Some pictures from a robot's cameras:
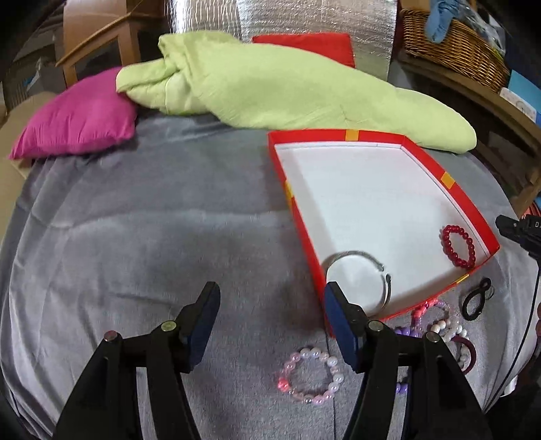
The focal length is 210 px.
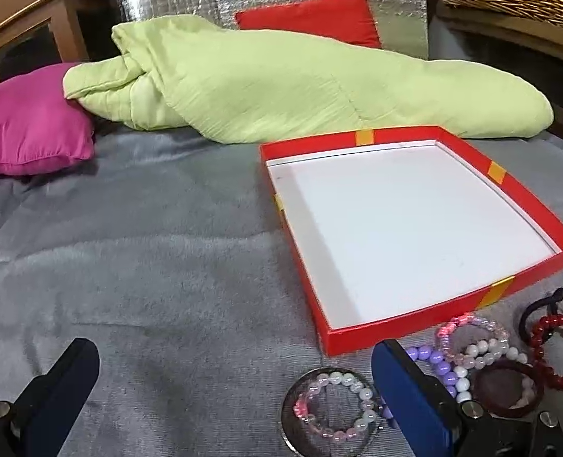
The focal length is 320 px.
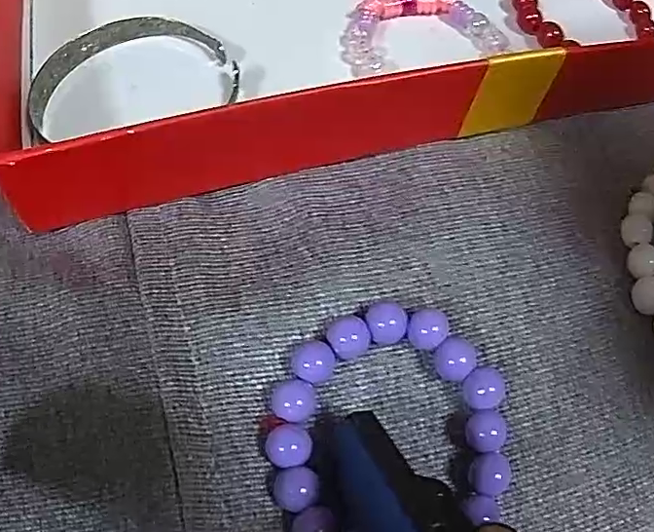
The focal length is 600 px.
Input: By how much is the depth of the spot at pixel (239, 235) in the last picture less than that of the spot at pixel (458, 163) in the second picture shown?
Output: 23.2 centimeters.
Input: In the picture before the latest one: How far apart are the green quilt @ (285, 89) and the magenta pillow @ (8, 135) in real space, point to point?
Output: About 47.6 centimeters.
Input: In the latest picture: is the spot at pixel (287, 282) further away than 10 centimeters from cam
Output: Yep.
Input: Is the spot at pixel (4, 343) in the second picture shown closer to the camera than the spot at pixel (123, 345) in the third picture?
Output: Nope.
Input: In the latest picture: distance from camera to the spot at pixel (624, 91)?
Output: About 17.0 centimeters.
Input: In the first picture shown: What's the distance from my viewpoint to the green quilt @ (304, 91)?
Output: About 30.6 centimeters.
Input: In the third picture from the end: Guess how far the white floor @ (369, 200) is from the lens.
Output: About 22.6 centimeters.
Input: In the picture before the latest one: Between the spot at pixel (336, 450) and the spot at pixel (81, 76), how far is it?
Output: About 59.5 centimeters.
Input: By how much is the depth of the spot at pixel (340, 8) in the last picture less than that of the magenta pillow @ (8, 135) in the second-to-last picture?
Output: 20.0 centimeters.
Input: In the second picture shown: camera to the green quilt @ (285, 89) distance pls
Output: About 43.7 centimeters.
